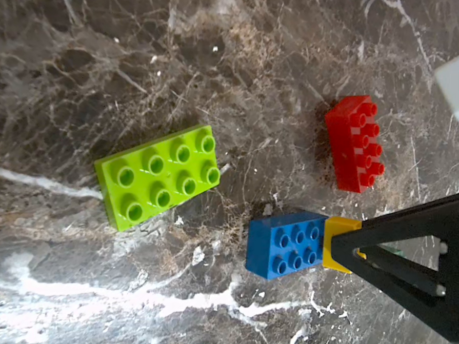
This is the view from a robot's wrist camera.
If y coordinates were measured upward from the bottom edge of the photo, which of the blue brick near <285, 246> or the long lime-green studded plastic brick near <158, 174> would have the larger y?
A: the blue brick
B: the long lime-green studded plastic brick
B: the long lime-green studded plastic brick
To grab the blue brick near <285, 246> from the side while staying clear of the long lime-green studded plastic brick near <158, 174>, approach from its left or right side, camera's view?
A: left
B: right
B: right
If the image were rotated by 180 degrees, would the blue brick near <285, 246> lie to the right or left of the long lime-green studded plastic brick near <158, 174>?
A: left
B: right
A: left
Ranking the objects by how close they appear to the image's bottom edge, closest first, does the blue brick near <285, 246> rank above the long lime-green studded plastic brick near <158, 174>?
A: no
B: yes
B: yes
